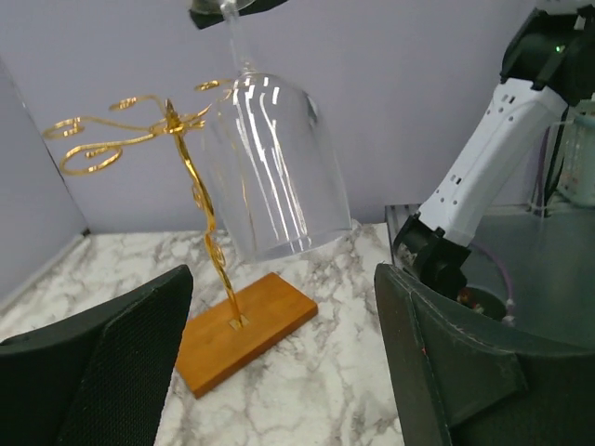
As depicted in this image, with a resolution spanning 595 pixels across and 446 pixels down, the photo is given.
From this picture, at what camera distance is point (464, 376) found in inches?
2.81

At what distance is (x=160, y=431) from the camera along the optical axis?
1.416ft

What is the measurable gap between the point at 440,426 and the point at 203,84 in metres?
0.73

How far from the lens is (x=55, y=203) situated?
2.733 ft

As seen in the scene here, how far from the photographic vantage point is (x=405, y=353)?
108 mm

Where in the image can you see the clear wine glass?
(274, 177)

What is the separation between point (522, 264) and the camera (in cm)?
59.8

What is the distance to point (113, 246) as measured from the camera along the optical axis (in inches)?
32.17

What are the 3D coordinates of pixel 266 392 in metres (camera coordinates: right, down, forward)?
(-0.044, 0.208, 0.459)

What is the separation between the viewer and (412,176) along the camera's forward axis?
759 mm

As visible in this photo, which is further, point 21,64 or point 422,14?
point 21,64

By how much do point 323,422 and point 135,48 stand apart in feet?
2.33

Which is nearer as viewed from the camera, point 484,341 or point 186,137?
point 484,341

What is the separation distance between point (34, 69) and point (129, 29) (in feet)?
0.76

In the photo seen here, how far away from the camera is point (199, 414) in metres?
0.44

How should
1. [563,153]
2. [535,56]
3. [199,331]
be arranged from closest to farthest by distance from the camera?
1. [535,56]
2. [199,331]
3. [563,153]

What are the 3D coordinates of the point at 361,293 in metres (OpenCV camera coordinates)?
(0.098, 0.106, 0.594)

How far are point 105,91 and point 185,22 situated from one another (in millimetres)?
228
